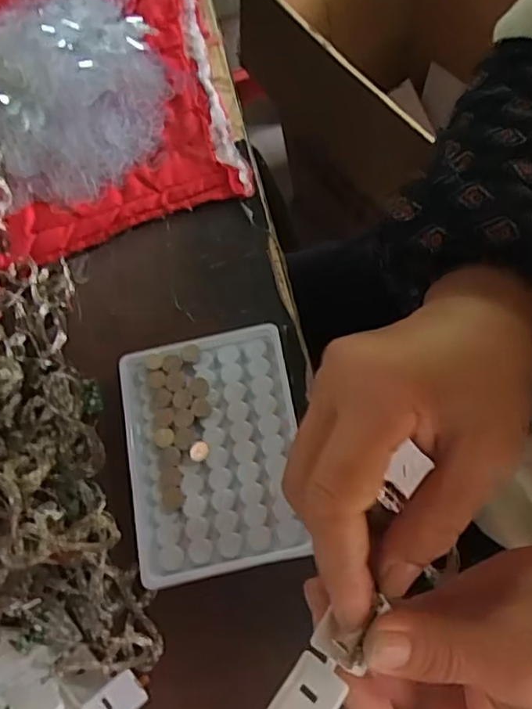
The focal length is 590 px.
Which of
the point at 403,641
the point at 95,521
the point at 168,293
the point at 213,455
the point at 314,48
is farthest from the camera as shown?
the point at 314,48

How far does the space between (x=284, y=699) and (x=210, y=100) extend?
0.370m

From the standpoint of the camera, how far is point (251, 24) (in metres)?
0.754

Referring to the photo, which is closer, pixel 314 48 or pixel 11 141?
pixel 11 141

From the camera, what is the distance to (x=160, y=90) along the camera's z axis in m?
0.425

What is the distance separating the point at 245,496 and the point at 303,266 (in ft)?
0.838

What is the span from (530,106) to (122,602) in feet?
1.061

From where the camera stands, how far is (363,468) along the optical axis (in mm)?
181

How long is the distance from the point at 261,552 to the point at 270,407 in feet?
0.255

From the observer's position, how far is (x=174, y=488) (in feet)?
1.056

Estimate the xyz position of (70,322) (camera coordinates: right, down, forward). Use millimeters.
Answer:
(-122, -20, 385)

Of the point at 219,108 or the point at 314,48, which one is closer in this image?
the point at 219,108

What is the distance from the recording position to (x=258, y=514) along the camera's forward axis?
315mm

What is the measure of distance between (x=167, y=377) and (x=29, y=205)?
0.163m

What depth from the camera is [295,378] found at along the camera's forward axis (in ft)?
1.130

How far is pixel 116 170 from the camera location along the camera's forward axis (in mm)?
408

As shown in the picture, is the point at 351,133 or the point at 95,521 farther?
the point at 351,133

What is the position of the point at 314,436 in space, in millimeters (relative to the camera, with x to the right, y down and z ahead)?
(17, 29, 202)

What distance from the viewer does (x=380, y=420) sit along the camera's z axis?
0.183 meters

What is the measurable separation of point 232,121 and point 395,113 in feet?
0.989

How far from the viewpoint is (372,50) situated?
112.7 cm

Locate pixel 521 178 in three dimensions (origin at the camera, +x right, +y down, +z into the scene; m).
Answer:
(0.107, -0.073, 0.239)

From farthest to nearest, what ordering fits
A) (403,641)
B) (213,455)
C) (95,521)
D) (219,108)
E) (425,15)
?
(425,15) > (219,108) > (213,455) > (95,521) > (403,641)
